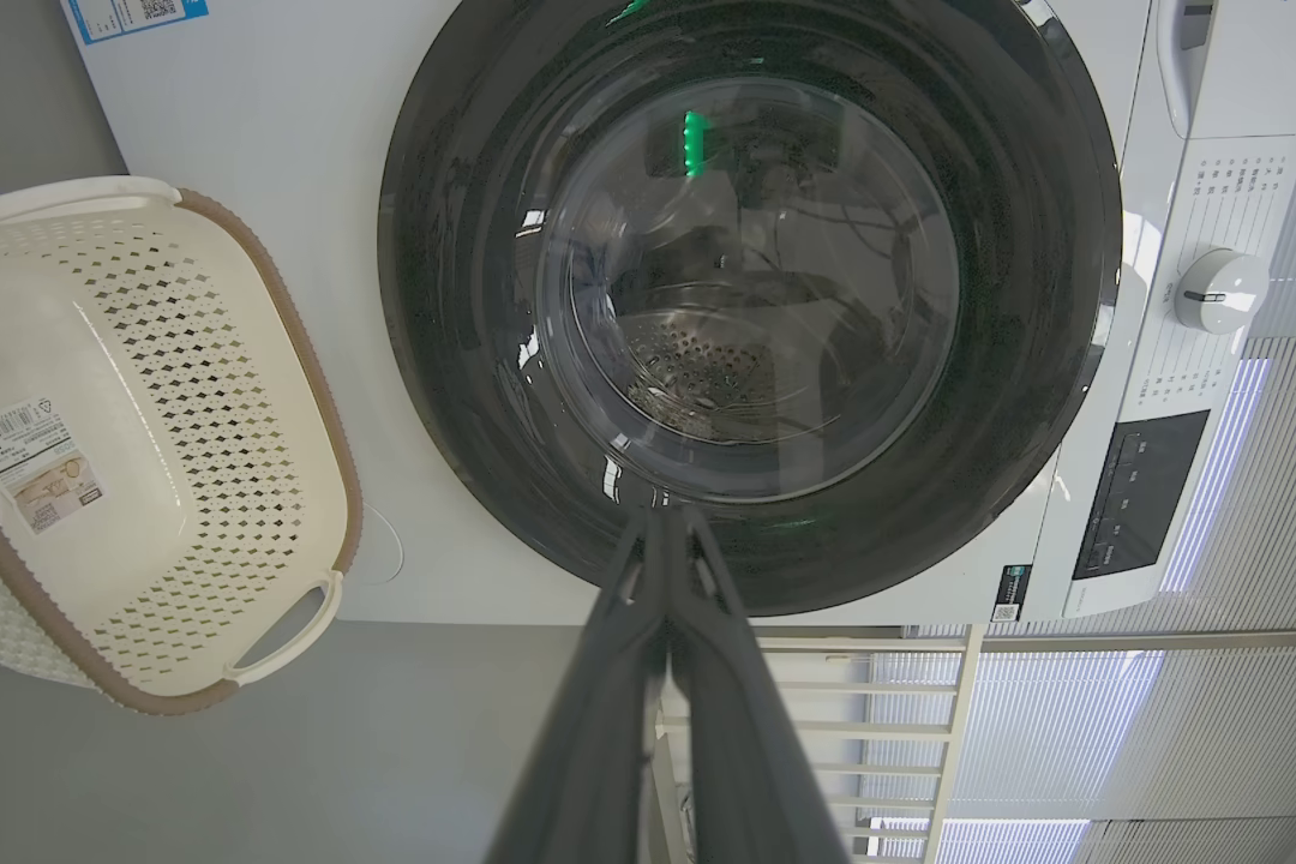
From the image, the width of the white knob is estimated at 4.7 cm.
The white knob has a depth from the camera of 36.0 cm.
